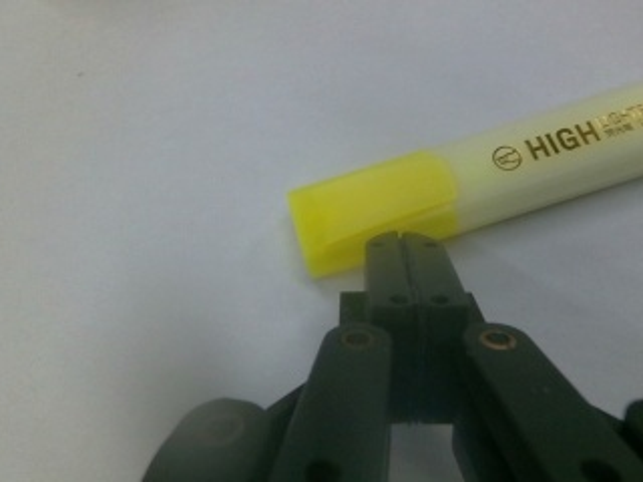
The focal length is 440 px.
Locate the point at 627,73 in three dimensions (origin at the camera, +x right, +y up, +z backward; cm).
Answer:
(9.7, 5.3, -12.9)

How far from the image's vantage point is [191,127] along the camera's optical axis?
5.55 inches

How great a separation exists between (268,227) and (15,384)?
7.7 cm

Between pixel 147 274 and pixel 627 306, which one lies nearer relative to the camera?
pixel 627 306

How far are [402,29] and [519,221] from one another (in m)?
0.078

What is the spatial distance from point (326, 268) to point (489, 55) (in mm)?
89

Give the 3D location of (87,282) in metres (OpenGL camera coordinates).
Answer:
(-0.065, -0.011, -0.127)

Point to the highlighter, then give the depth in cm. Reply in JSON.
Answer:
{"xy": [513, 165], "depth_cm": 10.5}

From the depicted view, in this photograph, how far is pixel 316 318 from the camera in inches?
4.53

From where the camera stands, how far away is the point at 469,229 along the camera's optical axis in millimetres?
115

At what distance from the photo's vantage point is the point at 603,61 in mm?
131

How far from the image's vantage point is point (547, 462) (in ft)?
0.145

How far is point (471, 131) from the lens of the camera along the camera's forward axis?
127 mm

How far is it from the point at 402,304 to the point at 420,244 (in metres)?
0.021

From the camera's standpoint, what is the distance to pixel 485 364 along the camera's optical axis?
6.1 cm

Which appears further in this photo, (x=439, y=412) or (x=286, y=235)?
(x=286, y=235)

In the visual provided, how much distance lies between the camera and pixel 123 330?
121mm

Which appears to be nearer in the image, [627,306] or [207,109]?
[627,306]
